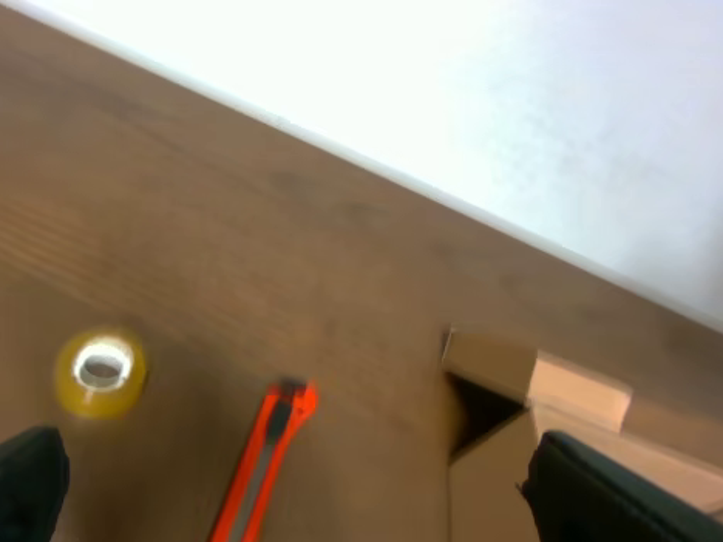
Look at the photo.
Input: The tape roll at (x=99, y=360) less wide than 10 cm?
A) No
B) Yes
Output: B
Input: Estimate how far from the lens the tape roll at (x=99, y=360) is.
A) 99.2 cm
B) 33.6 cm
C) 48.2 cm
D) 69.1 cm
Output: B
